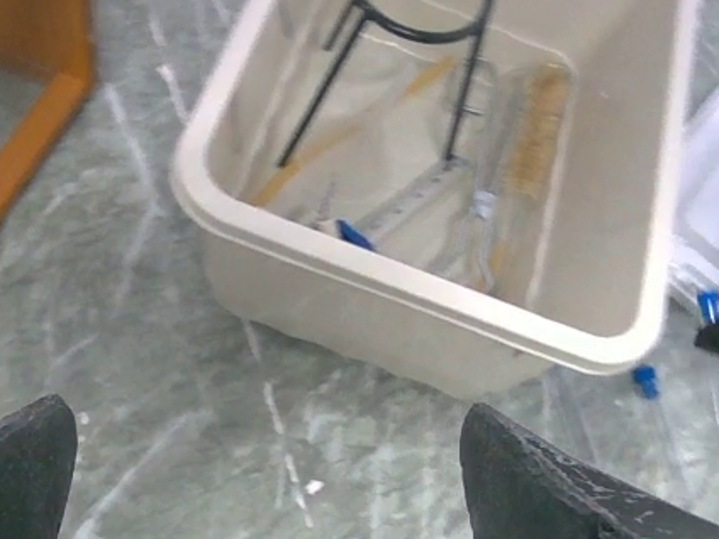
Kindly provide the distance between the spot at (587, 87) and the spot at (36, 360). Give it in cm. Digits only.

37.9

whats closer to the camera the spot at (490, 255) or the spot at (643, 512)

spot at (643, 512)

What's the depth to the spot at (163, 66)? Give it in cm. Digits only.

48.5

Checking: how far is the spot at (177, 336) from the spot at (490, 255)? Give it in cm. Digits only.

19.8

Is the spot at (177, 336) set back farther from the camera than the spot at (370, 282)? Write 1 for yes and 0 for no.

1

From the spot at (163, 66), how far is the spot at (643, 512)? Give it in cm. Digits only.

45.8

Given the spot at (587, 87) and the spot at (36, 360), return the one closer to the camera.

spot at (36, 360)

